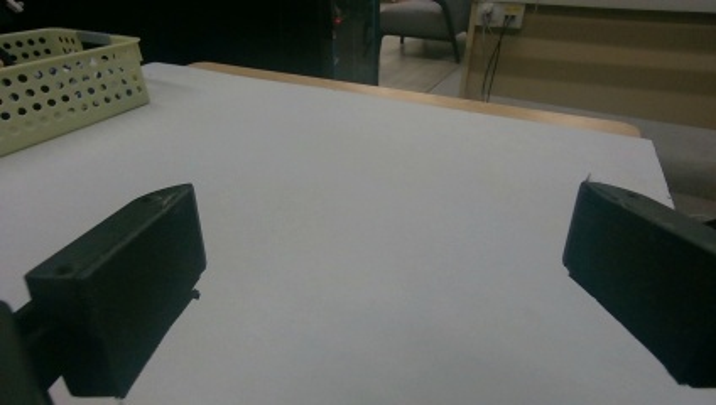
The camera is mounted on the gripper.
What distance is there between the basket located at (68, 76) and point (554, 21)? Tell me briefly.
Close to 1482 mm.

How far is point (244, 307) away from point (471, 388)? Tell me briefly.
Around 133 mm.

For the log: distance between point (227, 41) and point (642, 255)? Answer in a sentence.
It comes to 1429 mm.

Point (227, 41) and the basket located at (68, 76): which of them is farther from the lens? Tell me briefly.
Farther: point (227, 41)

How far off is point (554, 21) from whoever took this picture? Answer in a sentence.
Its depth is about 1326 mm.

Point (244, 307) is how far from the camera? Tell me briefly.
Somewhere near 220 mm.

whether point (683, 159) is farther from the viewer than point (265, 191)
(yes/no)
yes

